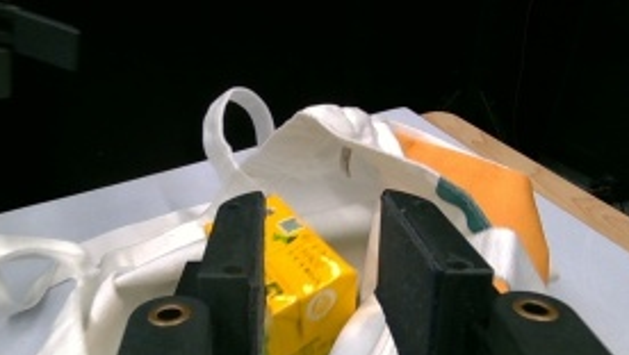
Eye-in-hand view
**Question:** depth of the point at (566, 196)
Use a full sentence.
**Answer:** The camera sees the point at (566, 196) at a depth of 17.2 inches.

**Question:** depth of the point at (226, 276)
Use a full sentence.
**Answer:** The camera sees the point at (226, 276) at a depth of 2.8 inches.

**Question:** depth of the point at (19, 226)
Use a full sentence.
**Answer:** The camera sees the point at (19, 226) at a depth of 15.3 inches.

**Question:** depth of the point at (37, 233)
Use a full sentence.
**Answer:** The camera sees the point at (37, 233) at a depth of 15.0 inches.

